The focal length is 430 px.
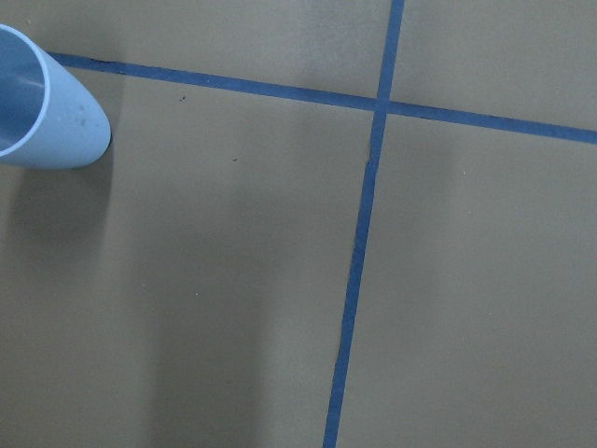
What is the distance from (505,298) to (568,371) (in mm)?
77

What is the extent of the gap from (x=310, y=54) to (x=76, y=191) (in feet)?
0.723

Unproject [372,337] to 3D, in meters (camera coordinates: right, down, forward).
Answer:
(0.058, 0.092, 0.346)

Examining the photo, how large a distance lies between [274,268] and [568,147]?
0.835ft

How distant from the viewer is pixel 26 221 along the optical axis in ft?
1.152

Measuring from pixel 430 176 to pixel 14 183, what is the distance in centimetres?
33.8

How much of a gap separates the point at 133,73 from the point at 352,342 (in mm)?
280

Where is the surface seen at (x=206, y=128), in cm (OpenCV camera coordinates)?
(-7.5, -7.6, 35.0)

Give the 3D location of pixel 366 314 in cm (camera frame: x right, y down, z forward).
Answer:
(5.3, 7.3, 34.6)

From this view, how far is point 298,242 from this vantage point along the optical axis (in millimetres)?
348

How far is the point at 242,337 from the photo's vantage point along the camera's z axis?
347 mm

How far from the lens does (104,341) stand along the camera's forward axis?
349mm

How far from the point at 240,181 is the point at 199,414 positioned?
7.52 inches

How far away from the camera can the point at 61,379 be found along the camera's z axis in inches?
13.76

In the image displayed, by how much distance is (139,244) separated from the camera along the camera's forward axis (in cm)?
35.0

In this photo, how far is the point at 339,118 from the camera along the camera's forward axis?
0.348 metres

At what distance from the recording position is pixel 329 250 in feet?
1.138

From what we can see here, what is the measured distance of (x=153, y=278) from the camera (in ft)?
1.146
